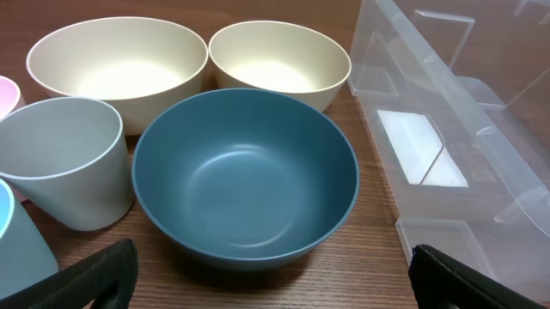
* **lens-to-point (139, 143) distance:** 19.9 cm
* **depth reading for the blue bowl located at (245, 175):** 27.7 cm
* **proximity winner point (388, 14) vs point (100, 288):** point (100, 288)
